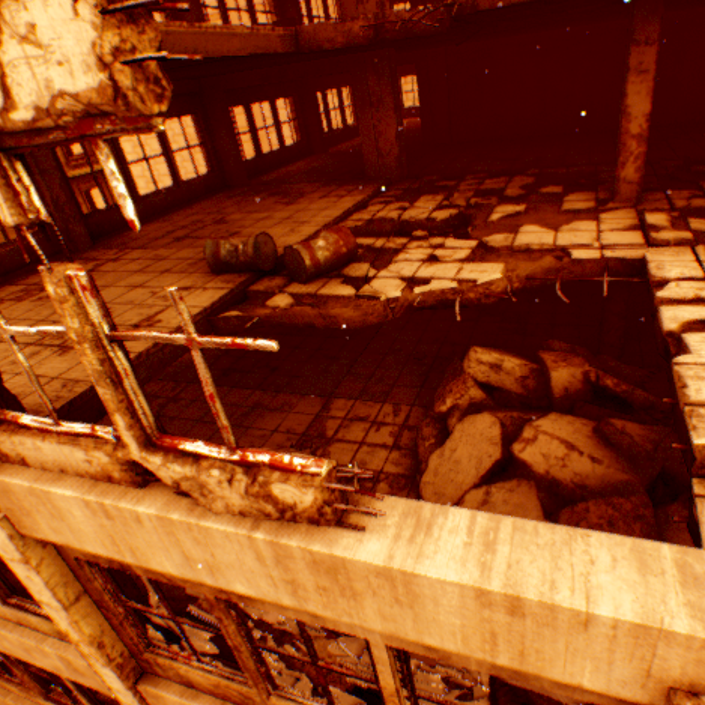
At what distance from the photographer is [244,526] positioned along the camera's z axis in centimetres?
289

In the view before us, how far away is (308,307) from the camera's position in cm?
609

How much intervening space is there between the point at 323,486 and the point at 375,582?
590 mm

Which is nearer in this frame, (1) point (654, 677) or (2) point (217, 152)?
(1) point (654, 677)

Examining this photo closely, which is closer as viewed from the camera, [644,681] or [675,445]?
[644,681]

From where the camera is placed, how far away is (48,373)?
208 inches

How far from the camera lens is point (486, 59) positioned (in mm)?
13613

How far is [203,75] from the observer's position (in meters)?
10.3

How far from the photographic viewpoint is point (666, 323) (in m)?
4.21

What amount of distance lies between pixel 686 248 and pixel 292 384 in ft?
23.6

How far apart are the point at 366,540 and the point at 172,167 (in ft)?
37.9

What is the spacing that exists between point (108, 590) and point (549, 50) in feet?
50.8

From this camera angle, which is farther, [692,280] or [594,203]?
[594,203]

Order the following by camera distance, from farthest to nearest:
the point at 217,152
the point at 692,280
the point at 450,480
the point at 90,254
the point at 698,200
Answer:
the point at 217,152, the point at 90,254, the point at 698,200, the point at 450,480, the point at 692,280

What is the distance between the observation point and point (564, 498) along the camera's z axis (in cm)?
540

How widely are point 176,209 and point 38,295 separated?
4872 millimetres

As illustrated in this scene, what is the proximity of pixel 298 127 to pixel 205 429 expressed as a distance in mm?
12026

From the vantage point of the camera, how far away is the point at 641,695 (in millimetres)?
2247

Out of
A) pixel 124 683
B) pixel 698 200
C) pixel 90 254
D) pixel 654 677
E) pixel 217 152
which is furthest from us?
pixel 217 152

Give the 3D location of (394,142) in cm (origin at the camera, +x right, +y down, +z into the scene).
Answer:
(102, -490, 1105)

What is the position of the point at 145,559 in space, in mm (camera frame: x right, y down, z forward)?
(-1443, 1462, 3581)

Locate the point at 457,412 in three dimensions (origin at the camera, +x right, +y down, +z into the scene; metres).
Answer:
(1.57, 0.88, 6.95)

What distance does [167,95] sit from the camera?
1.90 metres
